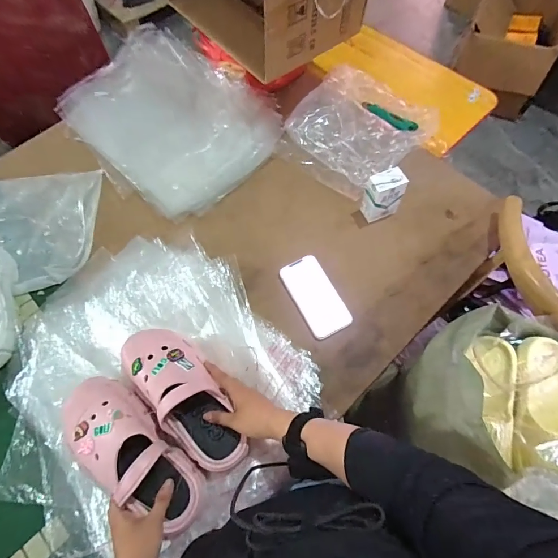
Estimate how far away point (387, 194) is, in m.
0.707
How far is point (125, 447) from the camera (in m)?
0.451
